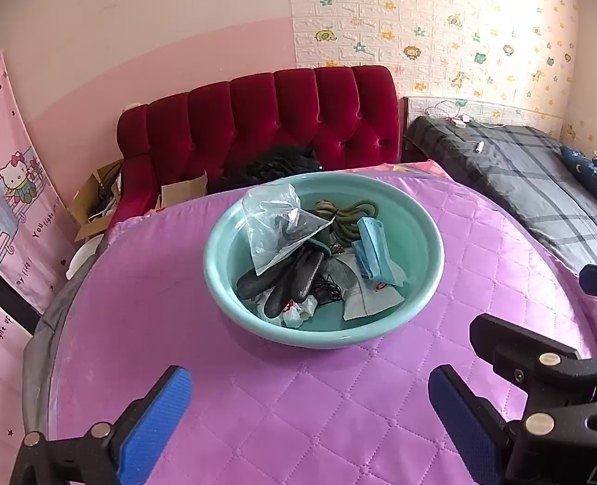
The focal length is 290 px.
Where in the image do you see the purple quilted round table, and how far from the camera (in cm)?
(313, 430), 24.8 cm

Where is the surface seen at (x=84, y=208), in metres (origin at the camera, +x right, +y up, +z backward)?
(-1.000, 0.203, -1.069)

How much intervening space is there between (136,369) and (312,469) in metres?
0.25

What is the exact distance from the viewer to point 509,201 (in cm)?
82.0

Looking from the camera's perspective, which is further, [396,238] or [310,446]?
[396,238]

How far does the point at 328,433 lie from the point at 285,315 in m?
0.14

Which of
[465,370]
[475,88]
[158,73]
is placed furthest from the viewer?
[475,88]

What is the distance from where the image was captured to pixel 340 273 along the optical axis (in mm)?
366

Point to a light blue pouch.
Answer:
[373,252]

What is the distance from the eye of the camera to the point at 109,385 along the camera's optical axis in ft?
0.94

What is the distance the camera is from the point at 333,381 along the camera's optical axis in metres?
0.29

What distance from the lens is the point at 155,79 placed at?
1.03 meters

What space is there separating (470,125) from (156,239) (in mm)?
1552

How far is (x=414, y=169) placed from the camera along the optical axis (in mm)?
618

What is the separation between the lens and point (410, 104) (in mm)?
1278

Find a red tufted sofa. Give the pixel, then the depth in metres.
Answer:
(266, 117), 1.110 metres

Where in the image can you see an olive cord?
(345,213)

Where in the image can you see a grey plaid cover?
(546, 187)

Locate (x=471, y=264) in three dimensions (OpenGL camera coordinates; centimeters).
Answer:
(25.6, -2.5, -37.1)

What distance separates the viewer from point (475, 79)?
121.5 centimetres

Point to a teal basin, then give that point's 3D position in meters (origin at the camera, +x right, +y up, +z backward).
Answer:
(425, 252), at (0.144, -0.009, -0.304)

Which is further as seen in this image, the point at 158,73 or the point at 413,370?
the point at 158,73

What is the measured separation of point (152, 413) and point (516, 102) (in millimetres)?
2142
